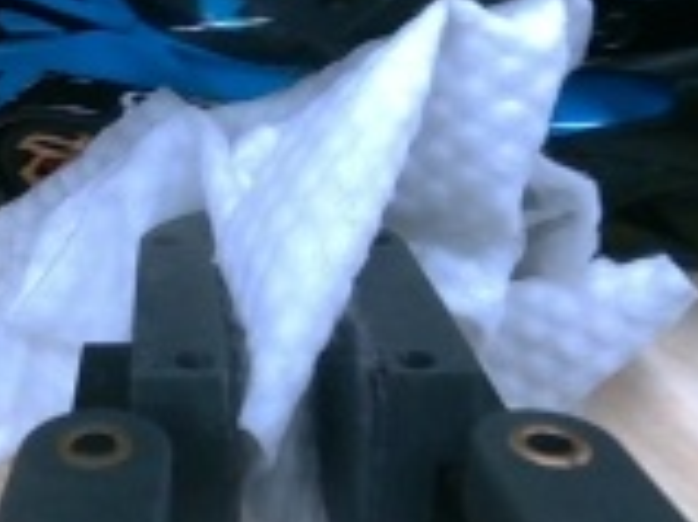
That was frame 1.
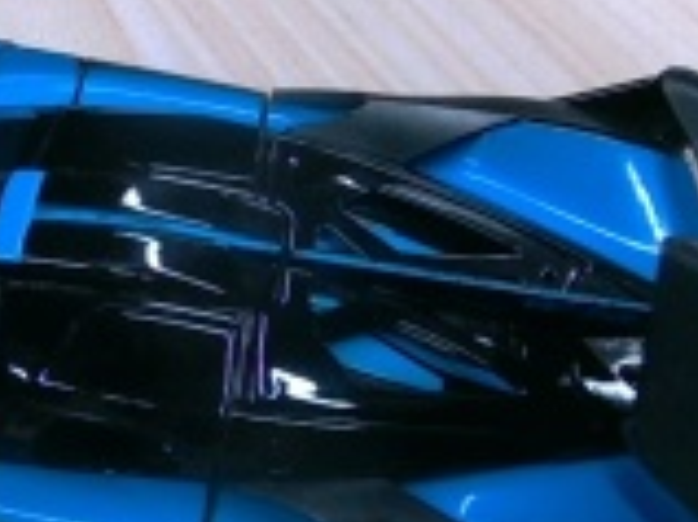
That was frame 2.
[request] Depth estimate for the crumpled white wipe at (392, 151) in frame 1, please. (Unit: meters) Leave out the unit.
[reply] 0.074
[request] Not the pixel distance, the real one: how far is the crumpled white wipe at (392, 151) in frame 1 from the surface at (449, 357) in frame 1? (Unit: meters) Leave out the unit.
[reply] 0.017
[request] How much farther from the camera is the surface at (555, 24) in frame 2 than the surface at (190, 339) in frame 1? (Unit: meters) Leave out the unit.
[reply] 0.106
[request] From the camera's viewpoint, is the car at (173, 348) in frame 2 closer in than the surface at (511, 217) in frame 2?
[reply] yes
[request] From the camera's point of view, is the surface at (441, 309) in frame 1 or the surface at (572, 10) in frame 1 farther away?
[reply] surface at (572, 10) in frame 1
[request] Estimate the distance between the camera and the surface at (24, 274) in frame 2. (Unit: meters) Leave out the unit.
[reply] 0.084
